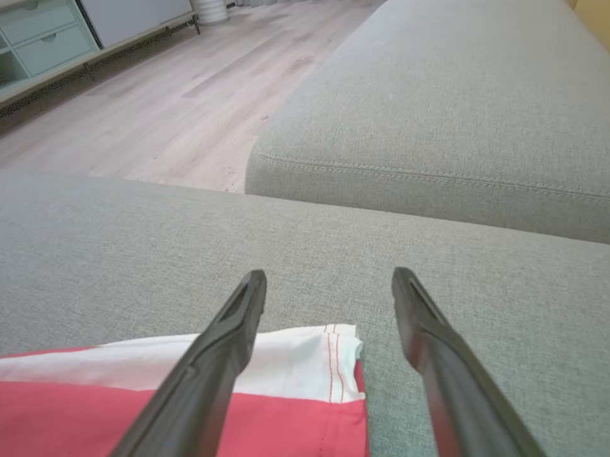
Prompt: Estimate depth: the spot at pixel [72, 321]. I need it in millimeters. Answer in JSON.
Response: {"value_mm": 206}

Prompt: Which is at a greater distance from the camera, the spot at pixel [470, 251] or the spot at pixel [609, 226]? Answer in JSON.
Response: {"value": "spot at pixel [609, 226]"}

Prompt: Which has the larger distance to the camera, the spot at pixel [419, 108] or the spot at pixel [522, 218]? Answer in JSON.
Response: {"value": "spot at pixel [419, 108]"}

